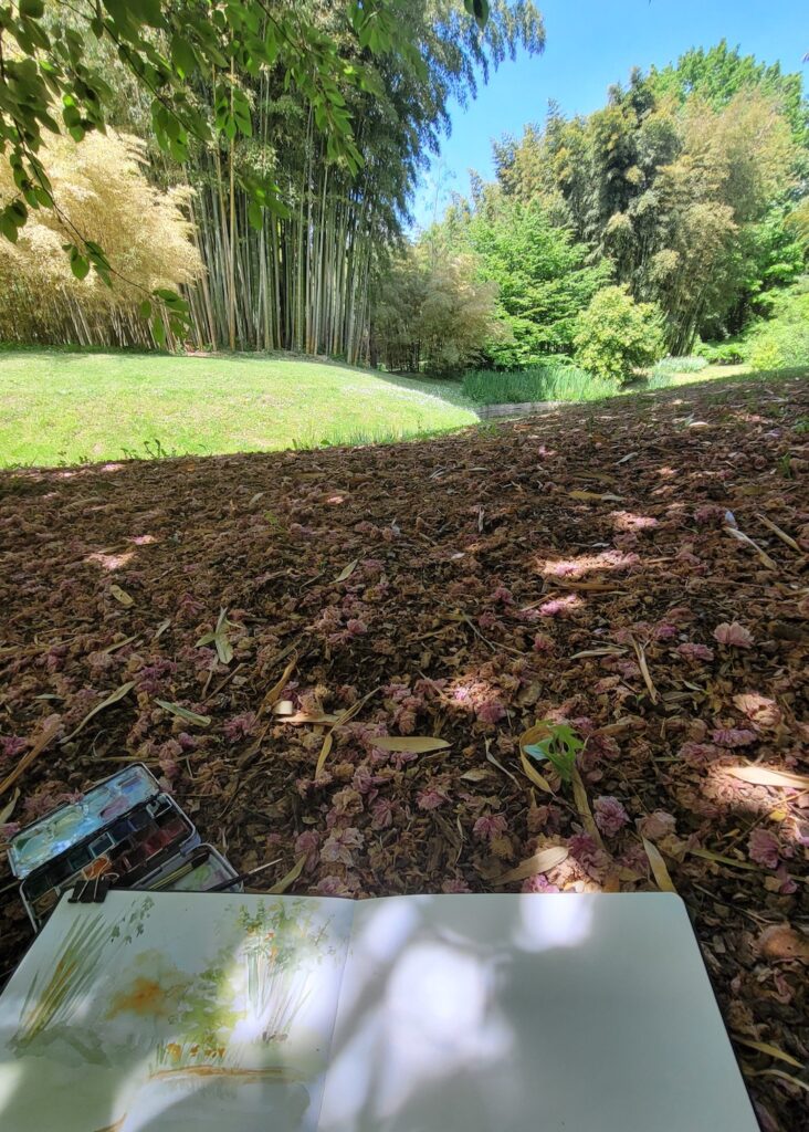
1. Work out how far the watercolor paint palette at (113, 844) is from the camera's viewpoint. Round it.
15 inches
